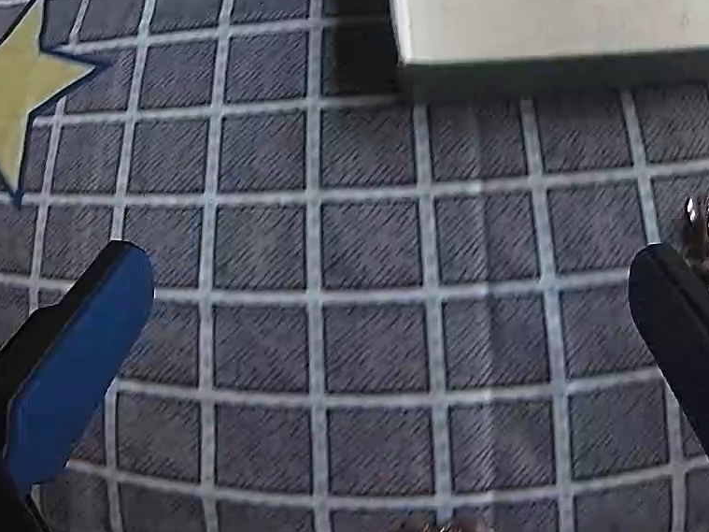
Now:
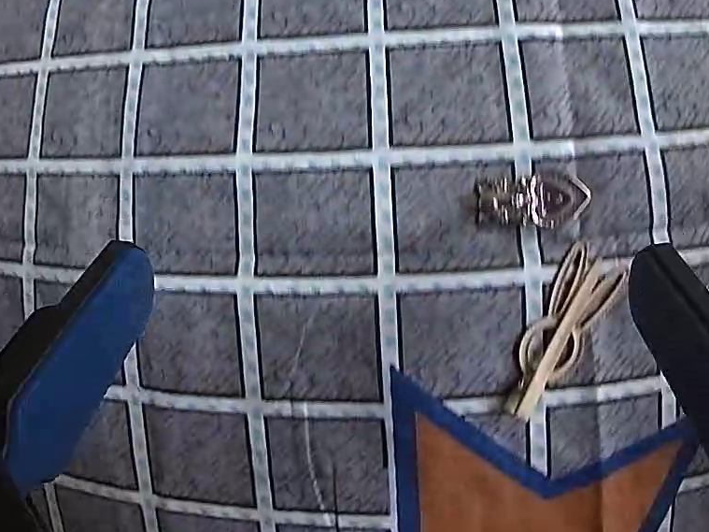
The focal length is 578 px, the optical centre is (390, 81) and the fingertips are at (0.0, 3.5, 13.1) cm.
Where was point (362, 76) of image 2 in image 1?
[306, 432]
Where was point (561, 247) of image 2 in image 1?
out of view
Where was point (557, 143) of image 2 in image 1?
[476, 495]
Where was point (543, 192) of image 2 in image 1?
out of view
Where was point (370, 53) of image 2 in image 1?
[312, 414]
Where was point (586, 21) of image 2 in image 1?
[516, 383]
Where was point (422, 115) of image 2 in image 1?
[357, 469]
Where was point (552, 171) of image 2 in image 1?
[469, 518]
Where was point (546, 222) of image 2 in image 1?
out of view
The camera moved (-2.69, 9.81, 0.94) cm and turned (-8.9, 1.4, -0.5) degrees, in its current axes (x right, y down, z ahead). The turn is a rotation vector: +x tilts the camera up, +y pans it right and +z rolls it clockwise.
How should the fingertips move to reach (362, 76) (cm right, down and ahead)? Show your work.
Match in image 1: (306, 432)
Lens distortion: too large to triangulate
Depth ≈ 18.4 cm
Right of the camera = (x - centre x) × depth / focal length = (362 - 390) × 18.4 / 578 = -0.9 cm
Down from the camera = (y - centre y) × depth / focal length = (76 - 81) × 18.4 / 578 = -0.2 cm
Offset = (right, down, depth) - fingertips = (-0.9, -0.2, 18.4) - (0.0, 3.5, 13.1) = (-0.9, -3.7, 5.3) cm
Between the fingers? no
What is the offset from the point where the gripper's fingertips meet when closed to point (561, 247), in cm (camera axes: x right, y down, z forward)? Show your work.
Match in image 1: out of view, so can't triangulate
Depth ≈ 16.4 cm
Right of the camera ≈ 5.2 cm
Down from the camera ≈ 5.0 cm
Offset = (right, down, depth) - fingertips = (5.2, 5.0, 16.4) - (0.0, 3.5, 13.1) = (5.2, 1.5, 3.3) cm
Between the fingers? no
